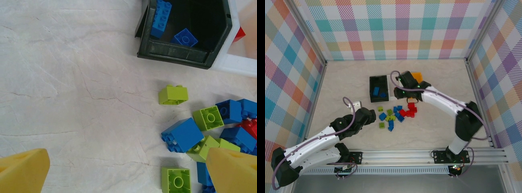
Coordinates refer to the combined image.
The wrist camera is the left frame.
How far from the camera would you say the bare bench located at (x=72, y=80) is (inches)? 9.0 in
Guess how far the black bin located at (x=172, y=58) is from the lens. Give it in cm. 23.6 cm
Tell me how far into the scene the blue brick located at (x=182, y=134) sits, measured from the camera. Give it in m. 0.206 m
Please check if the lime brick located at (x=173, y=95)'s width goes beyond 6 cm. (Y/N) N
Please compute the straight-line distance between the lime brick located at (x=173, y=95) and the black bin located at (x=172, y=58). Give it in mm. 58 mm
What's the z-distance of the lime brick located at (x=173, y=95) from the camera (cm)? 22.0 cm
